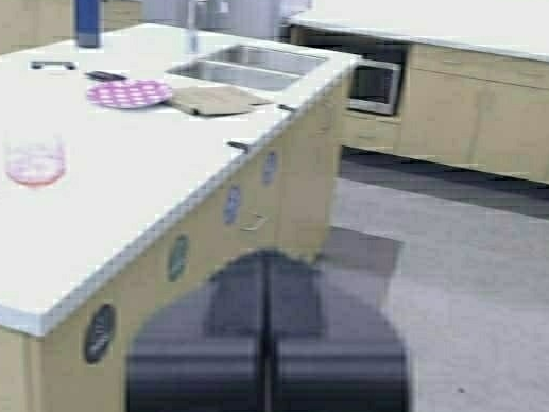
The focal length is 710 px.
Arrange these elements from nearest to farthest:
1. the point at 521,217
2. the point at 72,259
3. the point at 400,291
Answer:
the point at 72,259, the point at 400,291, the point at 521,217

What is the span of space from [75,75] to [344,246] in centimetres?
151.8

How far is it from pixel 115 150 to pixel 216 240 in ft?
0.943

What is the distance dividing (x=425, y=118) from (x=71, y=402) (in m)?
3.238

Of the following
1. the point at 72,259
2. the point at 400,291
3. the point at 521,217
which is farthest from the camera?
the point at 521,217

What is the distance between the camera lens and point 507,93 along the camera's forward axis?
374.5 cm

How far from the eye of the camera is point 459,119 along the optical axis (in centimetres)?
387.5

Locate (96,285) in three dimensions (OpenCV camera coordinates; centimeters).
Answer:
(-23.9, 10.6, 93.9)

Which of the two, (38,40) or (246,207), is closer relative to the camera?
(246,207)

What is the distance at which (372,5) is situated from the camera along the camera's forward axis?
4143mm

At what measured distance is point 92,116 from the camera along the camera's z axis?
5.219 feet

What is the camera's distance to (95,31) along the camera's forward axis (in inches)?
88.86

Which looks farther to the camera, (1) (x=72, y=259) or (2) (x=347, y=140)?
(2) (x=347, y=140)

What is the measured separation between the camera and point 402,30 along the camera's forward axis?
151.92 inches

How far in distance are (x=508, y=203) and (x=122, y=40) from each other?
2244mm

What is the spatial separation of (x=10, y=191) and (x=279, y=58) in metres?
1.602

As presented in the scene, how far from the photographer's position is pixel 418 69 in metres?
3.858

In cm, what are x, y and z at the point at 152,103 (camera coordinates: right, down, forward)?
(-29.1, -24.5, 169.4)

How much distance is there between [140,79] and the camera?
1975mm

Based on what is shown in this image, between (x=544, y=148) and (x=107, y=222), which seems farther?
(x=544, y=148)

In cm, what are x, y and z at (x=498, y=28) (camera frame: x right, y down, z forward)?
(125.7, -99.8, 399.5)

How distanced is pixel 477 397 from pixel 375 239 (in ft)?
3.701

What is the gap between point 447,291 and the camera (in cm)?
276.1
